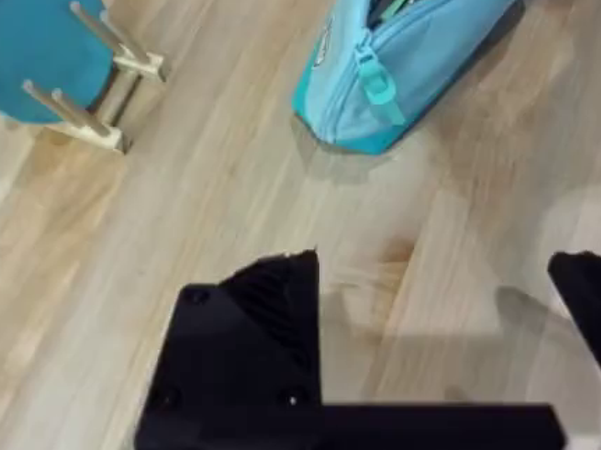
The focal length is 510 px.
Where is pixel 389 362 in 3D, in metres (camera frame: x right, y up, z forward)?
(0.057, -0.088, 0.321)

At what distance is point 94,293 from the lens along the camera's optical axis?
37.9 cm

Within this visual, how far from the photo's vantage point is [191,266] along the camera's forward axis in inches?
14.51

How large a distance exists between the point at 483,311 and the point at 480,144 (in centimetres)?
11.6

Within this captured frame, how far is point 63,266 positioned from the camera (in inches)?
15.38

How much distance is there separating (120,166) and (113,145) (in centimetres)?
1.9

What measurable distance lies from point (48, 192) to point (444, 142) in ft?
1.01

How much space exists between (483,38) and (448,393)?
9.26 inches

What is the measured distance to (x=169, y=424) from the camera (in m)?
0.12

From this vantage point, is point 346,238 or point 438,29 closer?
point 438,29

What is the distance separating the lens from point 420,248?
0.34m

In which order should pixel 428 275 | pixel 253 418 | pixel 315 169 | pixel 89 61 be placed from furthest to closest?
pixel 89 61 > pixel 315 169 > pixel 428 275 > pixel 253 418

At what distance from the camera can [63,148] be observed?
16.56 inches

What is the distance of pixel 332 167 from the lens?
36.7cm

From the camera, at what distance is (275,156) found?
14.92 inches

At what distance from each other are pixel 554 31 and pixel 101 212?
363mm

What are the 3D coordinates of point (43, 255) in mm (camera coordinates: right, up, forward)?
(-196, -24, 397)

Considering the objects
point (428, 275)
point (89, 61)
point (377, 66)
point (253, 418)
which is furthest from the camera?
point (89, 61)

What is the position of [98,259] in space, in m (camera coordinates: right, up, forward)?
(-0.151, -0.026, 0.386)

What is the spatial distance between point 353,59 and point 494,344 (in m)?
0.19

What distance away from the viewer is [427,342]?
1.048 ft

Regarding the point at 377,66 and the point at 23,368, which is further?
the point at 23,368
